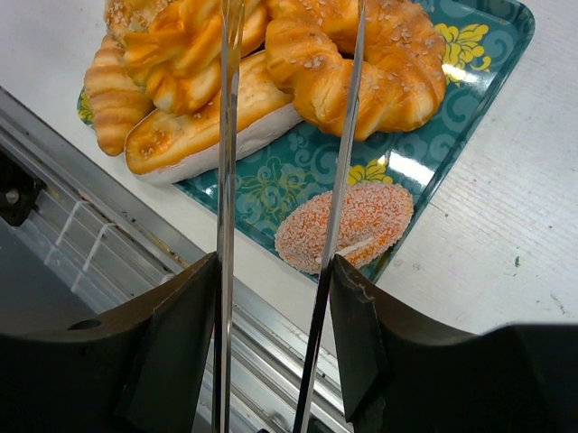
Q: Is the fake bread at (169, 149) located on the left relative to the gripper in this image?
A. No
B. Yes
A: B.
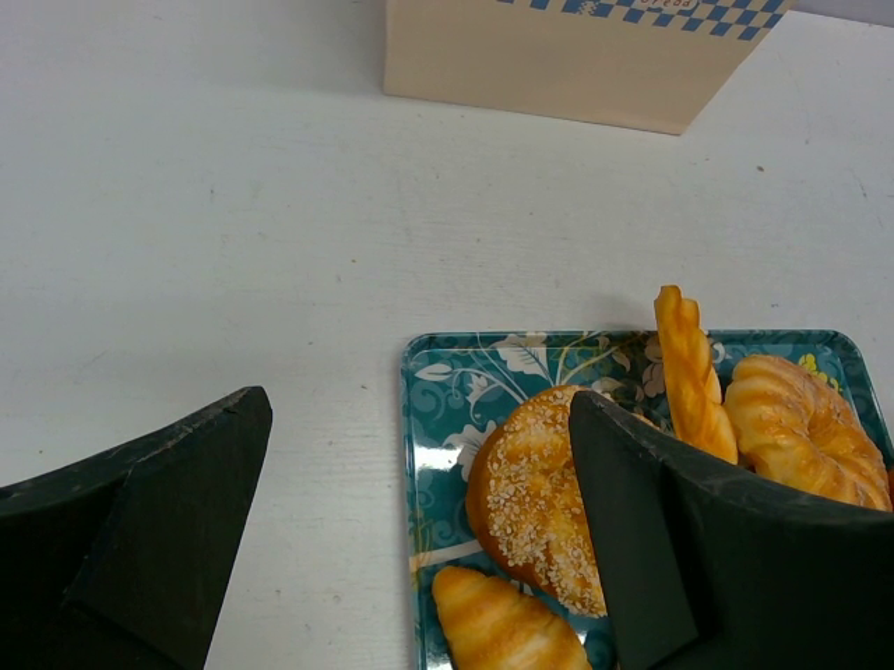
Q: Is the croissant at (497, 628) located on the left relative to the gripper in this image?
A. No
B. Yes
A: A.
